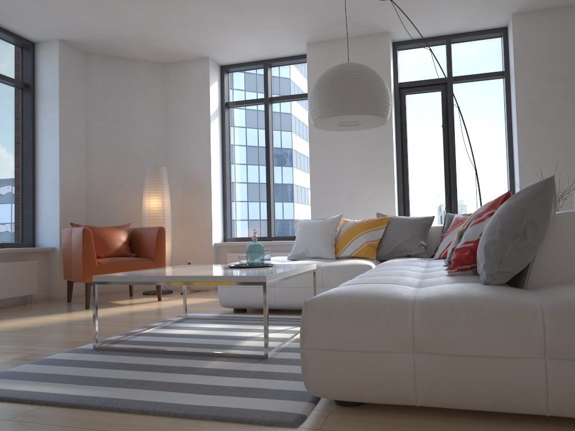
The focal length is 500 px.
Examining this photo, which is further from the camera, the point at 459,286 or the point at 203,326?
the point at 203,326

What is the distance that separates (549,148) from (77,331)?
482cm

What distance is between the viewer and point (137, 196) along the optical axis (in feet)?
20.9

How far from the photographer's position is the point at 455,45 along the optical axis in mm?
5993

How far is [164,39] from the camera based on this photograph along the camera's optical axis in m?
5.84

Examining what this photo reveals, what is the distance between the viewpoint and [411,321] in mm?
1734

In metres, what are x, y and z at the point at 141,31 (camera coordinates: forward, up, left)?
(5.60, 2.07, 1.64)

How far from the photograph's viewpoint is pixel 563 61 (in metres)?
5.22

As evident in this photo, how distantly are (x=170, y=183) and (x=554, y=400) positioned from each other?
5595 millimetres

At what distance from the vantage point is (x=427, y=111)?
6.06m

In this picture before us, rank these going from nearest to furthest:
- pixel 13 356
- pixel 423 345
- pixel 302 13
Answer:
1. pixel 423 345
2. pixel 13 356
3. pixel 302 13

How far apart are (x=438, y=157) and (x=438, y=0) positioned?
180cm

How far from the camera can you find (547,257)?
81.6 inches

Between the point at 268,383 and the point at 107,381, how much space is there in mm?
738

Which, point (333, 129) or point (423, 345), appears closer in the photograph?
point (423, 345)

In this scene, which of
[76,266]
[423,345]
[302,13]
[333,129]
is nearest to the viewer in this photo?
[423,345]

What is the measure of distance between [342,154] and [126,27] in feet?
9.21

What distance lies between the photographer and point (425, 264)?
11.7 ft

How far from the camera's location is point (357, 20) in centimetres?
545

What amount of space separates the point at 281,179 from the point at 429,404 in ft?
16.5

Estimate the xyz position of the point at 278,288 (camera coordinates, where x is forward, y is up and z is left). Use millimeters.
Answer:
(4131, -608, 72)

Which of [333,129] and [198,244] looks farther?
[198,244]

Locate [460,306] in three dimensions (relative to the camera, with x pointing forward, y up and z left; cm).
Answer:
(171, -31, -59)
